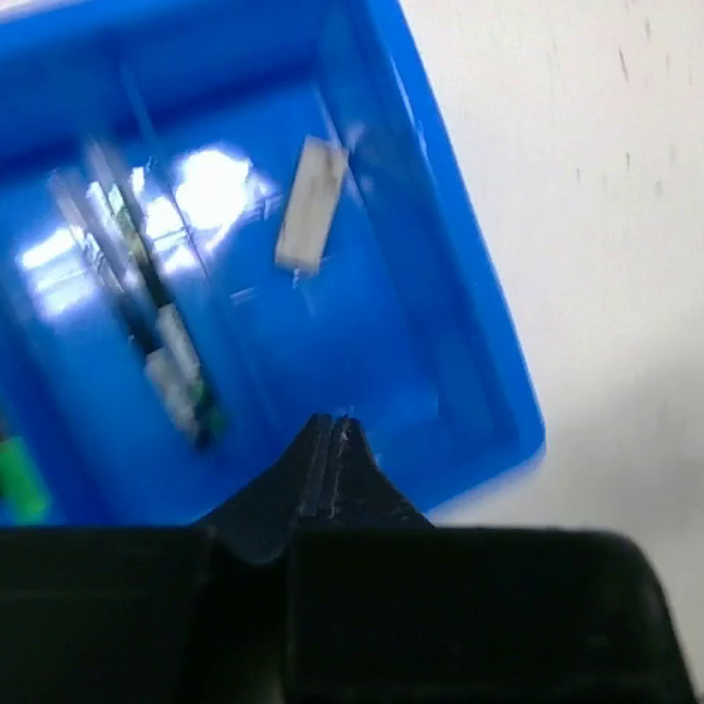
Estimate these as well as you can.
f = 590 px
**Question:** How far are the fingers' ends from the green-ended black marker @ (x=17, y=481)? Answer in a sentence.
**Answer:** Measured at the fingertips, my distance to the green-ended black marker @ (x=17, y=481) is 16.4 centimetres.

